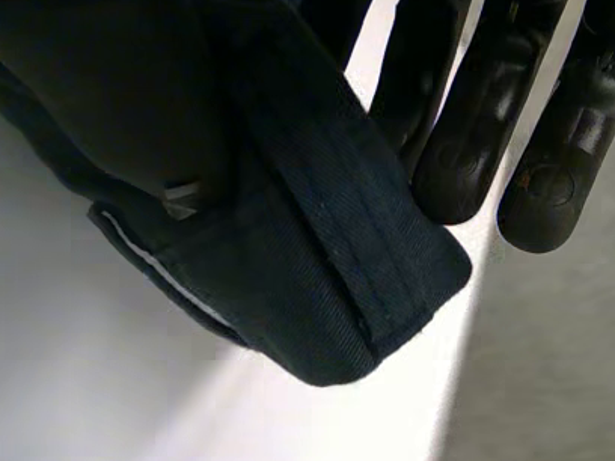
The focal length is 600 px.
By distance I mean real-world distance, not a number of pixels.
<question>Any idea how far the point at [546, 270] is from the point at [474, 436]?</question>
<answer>36 cm.</answer>
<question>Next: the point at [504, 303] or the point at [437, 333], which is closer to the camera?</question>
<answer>The point at [437, 333].</answer>
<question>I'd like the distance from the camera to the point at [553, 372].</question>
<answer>83 cm.</answer>
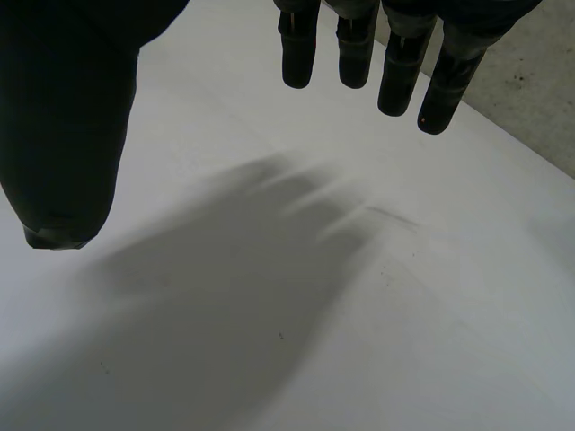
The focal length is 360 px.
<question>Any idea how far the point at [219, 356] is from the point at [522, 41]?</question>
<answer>69 cm.</answer>
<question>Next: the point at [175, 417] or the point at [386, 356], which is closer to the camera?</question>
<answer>The point at [175, 417].</answer>
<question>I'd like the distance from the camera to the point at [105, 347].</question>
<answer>12 cm.</answer>
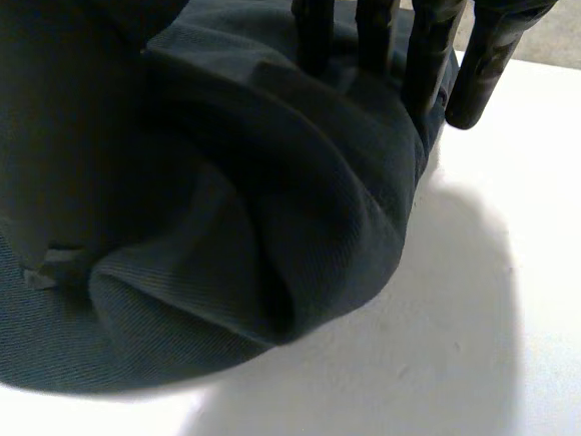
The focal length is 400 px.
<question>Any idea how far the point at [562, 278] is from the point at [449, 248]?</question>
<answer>4 cm.</answer>
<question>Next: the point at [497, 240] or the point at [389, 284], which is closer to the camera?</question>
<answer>The point at [389, 284].</answer>
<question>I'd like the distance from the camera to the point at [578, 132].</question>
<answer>27 cm.</answer>
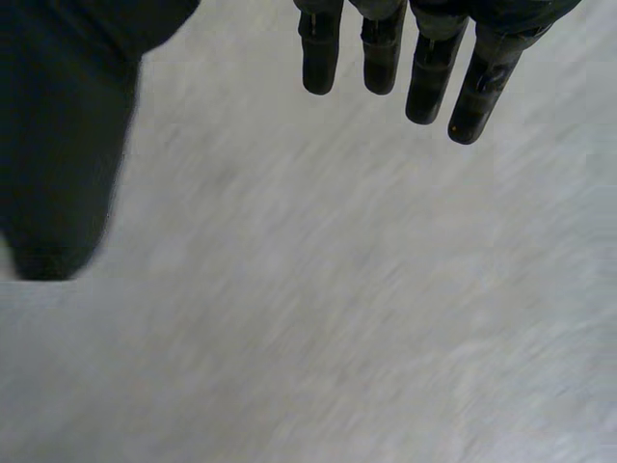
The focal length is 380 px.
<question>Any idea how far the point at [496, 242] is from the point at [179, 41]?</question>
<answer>61 cm.</answer>
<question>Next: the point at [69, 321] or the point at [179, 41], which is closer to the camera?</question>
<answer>The point at [179, 41].</answer>
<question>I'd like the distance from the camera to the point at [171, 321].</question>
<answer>65 cm.</answer>
